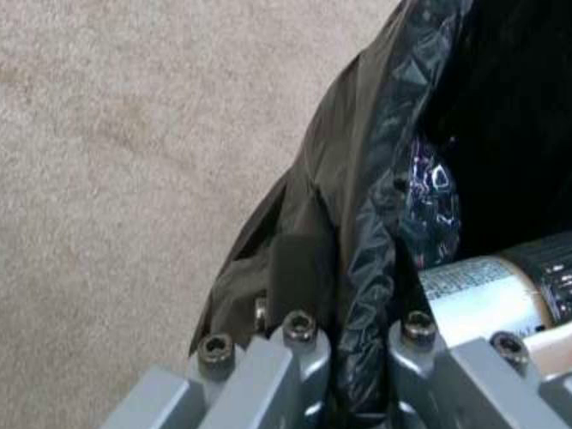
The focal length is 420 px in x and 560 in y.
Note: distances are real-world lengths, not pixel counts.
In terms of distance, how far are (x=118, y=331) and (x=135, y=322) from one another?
0.056ft

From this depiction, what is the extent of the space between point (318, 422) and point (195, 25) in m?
0.537

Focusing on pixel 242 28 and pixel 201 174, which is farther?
pixel 242 28

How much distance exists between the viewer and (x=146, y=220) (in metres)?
0.449

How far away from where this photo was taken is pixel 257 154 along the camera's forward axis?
0.557 metres

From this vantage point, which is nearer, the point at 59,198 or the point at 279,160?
the point at 59,198

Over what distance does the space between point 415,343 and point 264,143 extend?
486 mm

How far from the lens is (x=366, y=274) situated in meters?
0.101

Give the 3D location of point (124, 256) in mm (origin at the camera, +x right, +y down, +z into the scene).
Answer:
(-163, 32, 426)

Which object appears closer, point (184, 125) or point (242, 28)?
point (184, 125)

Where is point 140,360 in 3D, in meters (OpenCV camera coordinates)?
(-0.141, 0.106, 0.405)

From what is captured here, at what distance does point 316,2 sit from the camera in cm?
72.7

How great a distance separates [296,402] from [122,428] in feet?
0.114

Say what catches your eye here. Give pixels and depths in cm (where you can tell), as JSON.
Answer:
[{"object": "pale label", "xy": [483, 296]}, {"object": "folded bag", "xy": [371, 200], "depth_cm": 10.5}]

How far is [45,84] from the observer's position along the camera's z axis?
435 millimetres

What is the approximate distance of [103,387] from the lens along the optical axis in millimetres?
382

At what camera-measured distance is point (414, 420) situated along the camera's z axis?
0.308ft

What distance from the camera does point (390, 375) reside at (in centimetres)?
9.6
